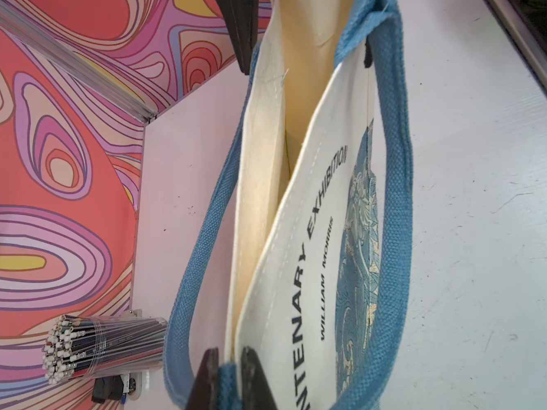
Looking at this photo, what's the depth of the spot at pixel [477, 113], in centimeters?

37.4 cm

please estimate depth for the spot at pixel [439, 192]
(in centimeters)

36.5 cm

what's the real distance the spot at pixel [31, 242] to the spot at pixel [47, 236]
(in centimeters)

3.1 cm

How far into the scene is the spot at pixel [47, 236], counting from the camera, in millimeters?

485 mm

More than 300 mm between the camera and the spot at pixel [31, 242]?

yes

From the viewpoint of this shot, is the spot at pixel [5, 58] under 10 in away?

no

